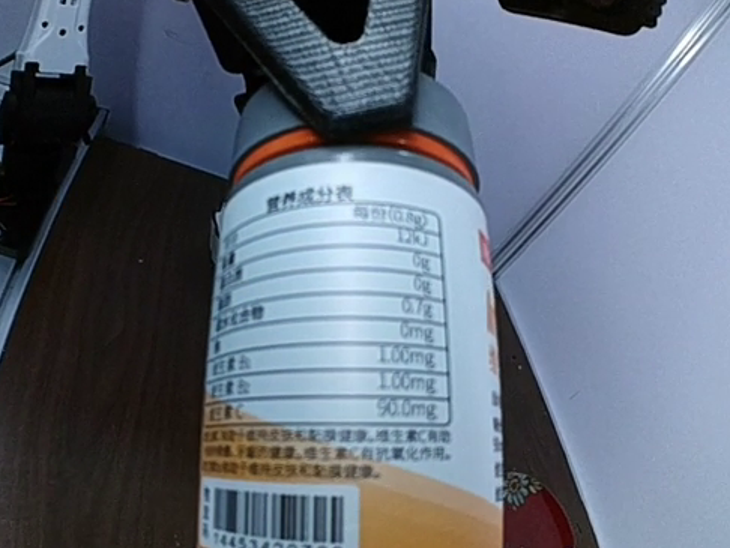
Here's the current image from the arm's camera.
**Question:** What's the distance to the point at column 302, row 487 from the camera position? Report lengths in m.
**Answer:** approx. 0.06 m

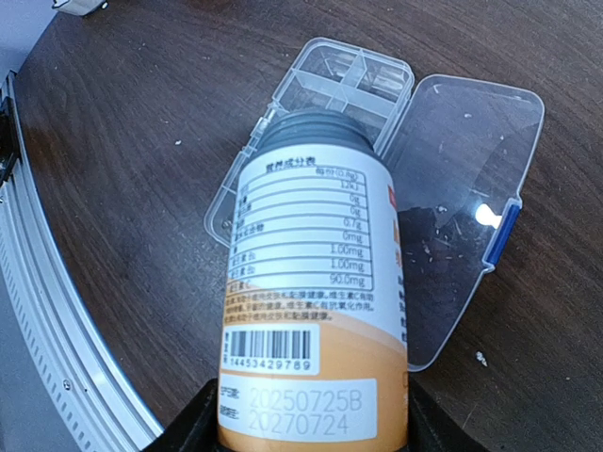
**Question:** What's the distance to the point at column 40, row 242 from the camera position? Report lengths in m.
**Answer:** approx. 0.25 m

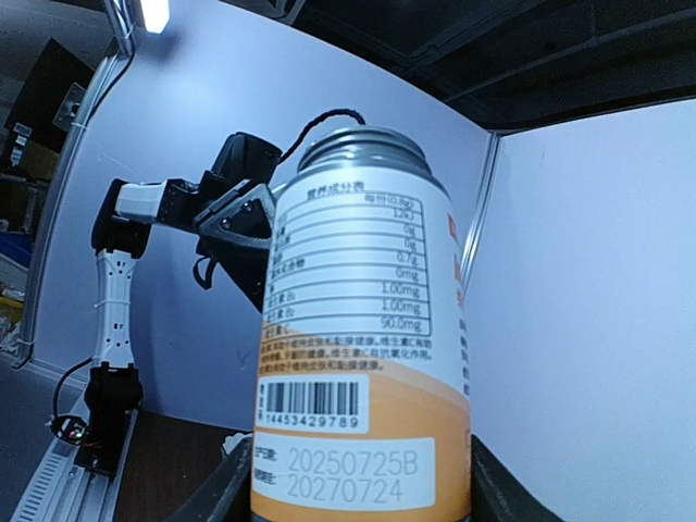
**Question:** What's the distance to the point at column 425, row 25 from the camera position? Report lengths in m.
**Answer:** approx. 2.56 m

